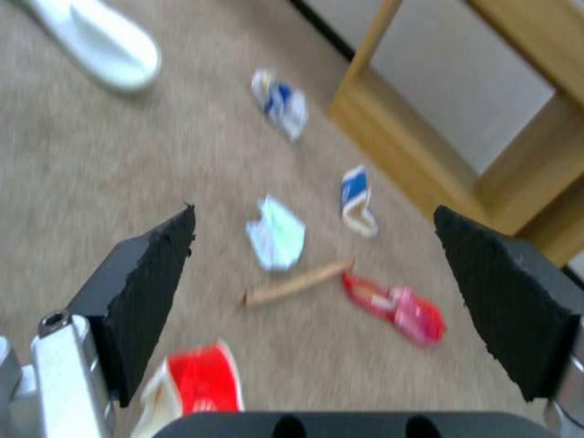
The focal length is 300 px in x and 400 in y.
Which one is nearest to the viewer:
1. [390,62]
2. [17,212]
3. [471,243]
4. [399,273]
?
[471,243]

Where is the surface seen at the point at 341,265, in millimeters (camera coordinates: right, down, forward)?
(90, 65, 539)

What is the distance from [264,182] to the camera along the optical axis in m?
0.58

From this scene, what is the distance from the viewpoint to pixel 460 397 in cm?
53.1

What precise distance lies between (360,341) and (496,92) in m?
1.17

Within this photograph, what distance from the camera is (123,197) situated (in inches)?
15.87

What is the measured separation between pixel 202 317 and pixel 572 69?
34.20 inches

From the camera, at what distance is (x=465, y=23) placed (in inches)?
46.33

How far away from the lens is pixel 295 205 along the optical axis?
0.58 metres

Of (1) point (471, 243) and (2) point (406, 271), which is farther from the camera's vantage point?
(2) point (406, 271)

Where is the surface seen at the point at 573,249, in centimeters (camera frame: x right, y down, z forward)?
(70.2, 5.9, 72.3)

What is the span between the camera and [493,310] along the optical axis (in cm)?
9.3

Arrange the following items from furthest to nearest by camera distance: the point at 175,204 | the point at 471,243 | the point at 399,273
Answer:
the point at 399,273
the point at 175,204
the point at 471,243

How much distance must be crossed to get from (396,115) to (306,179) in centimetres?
48.5

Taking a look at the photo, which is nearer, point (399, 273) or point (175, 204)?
point (175, 204)

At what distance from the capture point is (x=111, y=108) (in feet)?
1.56

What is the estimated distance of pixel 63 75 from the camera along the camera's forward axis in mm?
463

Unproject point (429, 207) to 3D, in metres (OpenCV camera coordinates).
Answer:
(0.410, -0.024, 0.871)

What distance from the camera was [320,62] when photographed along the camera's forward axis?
3.803ft

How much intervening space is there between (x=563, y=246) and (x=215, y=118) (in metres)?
0.88

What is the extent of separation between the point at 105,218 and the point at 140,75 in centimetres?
21.9

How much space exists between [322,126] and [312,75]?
10.06 inches
